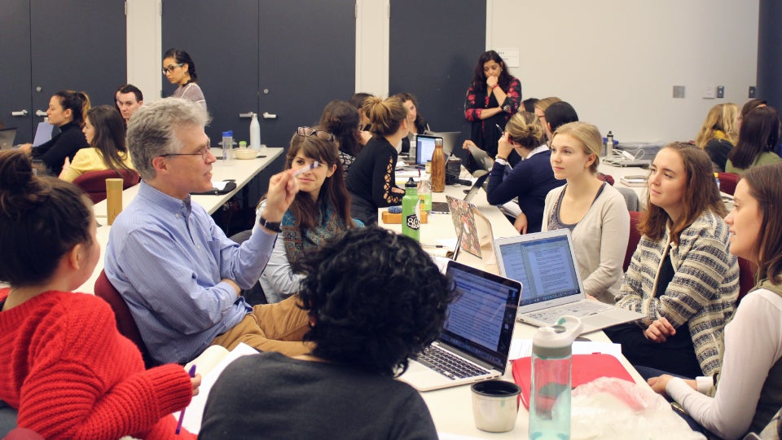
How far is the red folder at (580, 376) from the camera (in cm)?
204.1
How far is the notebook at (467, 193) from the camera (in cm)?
448.4
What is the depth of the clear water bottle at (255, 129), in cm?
755.1
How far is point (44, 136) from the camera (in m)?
6.891
